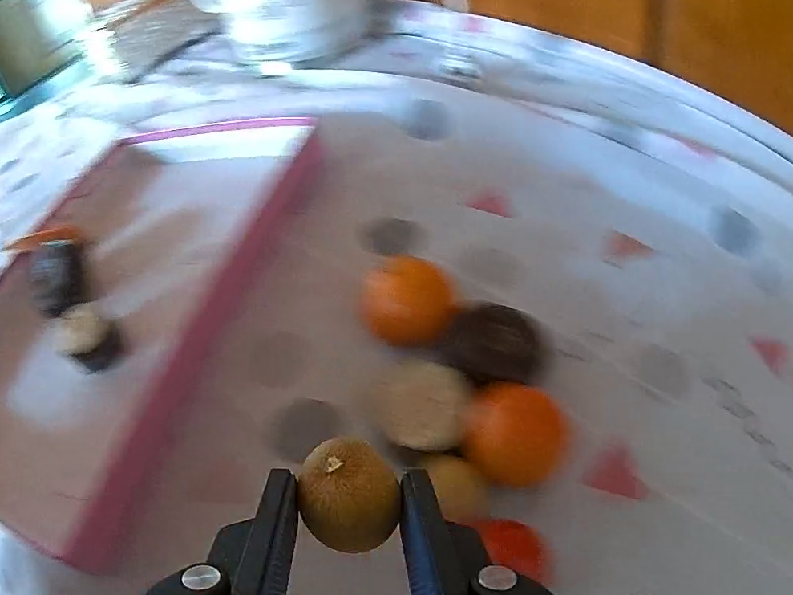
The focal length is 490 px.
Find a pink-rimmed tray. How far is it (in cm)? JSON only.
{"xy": [198, 338], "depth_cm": 22.4}
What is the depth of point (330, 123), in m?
0.346
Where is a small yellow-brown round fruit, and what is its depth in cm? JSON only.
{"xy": [348, 503], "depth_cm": 9.9}
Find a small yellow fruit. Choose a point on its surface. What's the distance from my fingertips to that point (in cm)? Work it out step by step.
Where the fingertips would meet: at (350, 487), depth ≈ 12.9 cm
Small yellow fruit: at (460, 480), depth ≈ 16.4 cm
Forward = object depth - fingertip depth = 16.4 - 12.9 = 3.5 cm
Right of the fingertips ≈ 3.8 cm
Down from the fingertips ≈ 0.8 cm
Straight-line distance = √(forward² + right² + down²) = √(3.5² + 3.8² + 0.8²) = 5.2 cm
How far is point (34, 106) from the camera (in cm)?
65.8
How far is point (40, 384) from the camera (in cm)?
24.8
